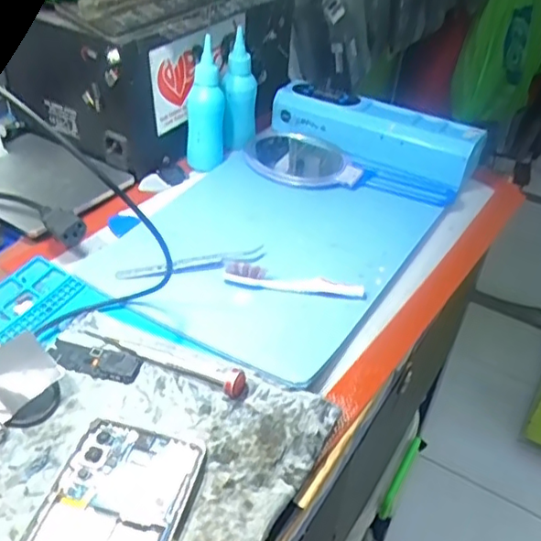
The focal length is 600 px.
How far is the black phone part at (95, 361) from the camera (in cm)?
40.4
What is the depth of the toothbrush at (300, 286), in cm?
44.9
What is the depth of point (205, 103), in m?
0.540
